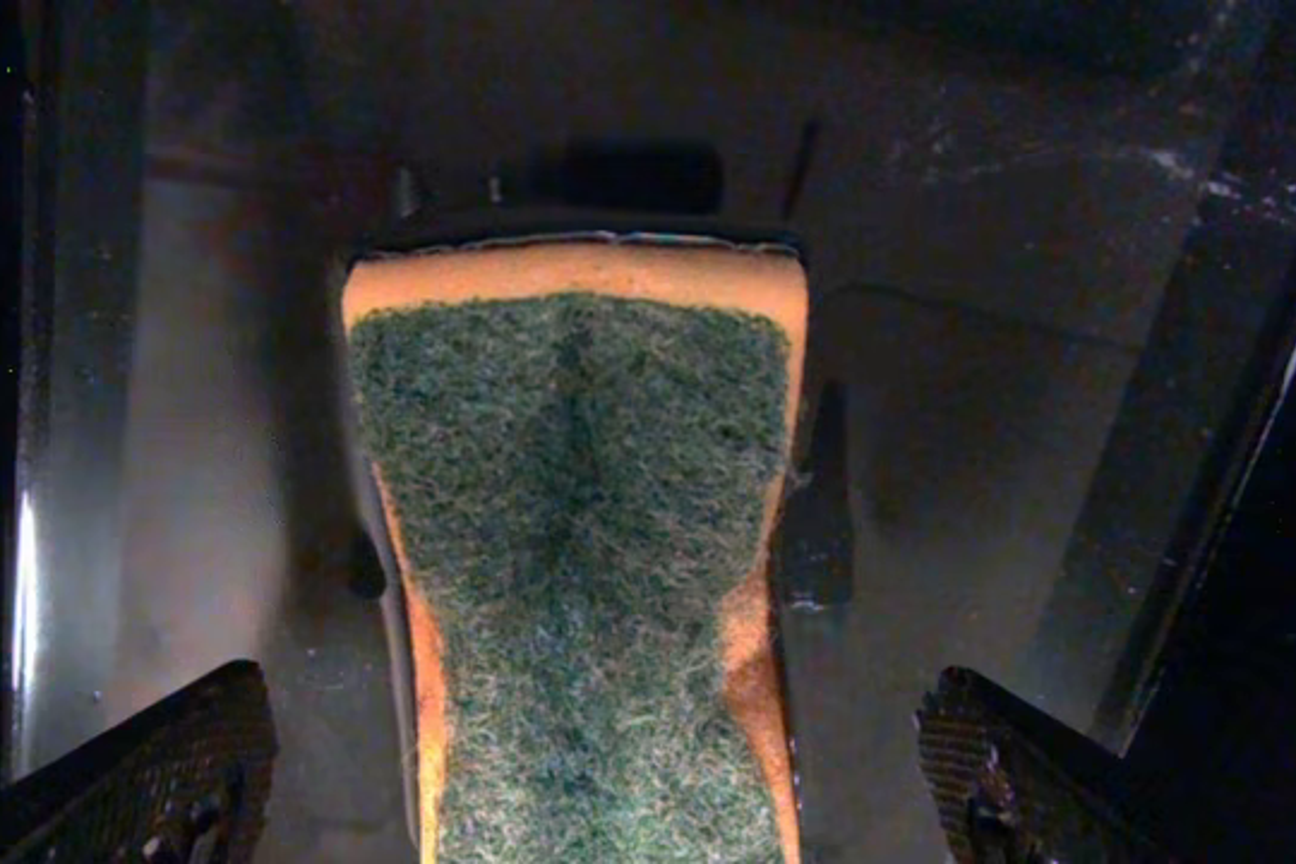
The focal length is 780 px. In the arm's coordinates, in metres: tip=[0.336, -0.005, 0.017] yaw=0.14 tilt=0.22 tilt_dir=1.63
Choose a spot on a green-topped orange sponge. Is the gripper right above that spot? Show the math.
Green-topped orange sponge: at (574, 553)
Where the gripper would land: (591, 709)
Error right in the picture: about -0.002 m
Error up in the picture: about 0.020 m
Picture right, in the arm's axes = (cos(yaw), sin(yaw)) = (cos(0.14), sin(0.14)) = (0.990, 0.140)
Picture up, in the arm's axes = (-sin(yaw), cos(yaw)) = (-0.140, 0.990)
Move = error right * picture right + error up * picture up = -0.002 * (0.990, 0.140) + 0.020 * (-0.140, 0.990) = (-0.005, 0.020) m
Goal = tip + move = (0.336, -0.005) + (-0.005, 0.020) = (0.331, 0.015) m
Length of the move = sqrt((-0.005)^2 + 0.020^2) = 0.021 m
Lined up (within 0.02 m)? 0.021 >= 0.02, so no
